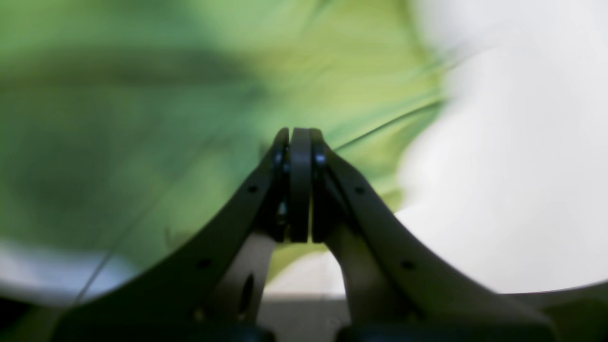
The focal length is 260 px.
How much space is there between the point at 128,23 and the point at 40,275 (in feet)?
0.69

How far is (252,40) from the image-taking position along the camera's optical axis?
0.561 feet

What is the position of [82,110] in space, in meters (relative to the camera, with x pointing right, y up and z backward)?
(-0.151, 0.041, -0.175)

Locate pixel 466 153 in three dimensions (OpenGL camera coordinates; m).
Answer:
(0.126, 0.014, -0.202)

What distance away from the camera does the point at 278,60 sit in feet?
0.57

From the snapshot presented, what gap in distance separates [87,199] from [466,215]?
0.30 m

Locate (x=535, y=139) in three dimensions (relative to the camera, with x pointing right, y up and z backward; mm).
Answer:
(182, 25, -203)

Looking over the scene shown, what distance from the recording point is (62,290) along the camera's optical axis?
0.21 meters

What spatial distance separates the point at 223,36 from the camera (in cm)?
16.9

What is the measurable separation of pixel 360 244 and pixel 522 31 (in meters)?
0.22

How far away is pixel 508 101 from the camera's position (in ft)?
0.64

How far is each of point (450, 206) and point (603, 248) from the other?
0.538ft

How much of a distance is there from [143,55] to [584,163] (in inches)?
13.63

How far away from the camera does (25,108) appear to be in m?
0.17

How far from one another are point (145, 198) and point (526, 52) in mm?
301

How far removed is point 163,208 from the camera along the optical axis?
199mm

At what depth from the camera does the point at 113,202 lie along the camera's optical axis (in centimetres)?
19.5

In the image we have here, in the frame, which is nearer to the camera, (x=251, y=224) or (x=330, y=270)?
(x=251, y=224)

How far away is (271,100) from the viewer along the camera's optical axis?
182mm

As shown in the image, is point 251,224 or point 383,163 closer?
point 251,224
